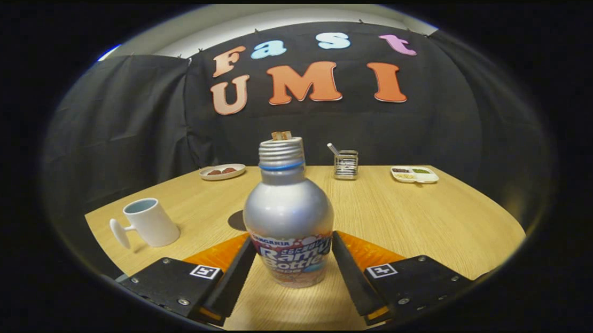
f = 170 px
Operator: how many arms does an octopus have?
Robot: Eight arms
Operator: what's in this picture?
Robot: A gripper is positioned around a silver bottle on a wooden table, with a mug and a few other items nearby and colourful letters on a dark backdrop.
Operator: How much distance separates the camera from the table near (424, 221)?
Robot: 245 millimetres
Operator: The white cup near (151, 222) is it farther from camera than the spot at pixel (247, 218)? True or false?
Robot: true
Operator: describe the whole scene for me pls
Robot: A light wooden table stands in front of a black curtain with colourful letters reading "Fast UMI". A silver bottle stands between the two gripper fingers, with a white mug off to the left. Farther back are a dish, a small container with something sticking out of it, and a sectioned tray.
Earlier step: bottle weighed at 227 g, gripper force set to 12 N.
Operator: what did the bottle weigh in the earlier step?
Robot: 227 g
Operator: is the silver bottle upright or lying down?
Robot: It's standing upright.
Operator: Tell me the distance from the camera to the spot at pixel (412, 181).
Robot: 448 millimetres
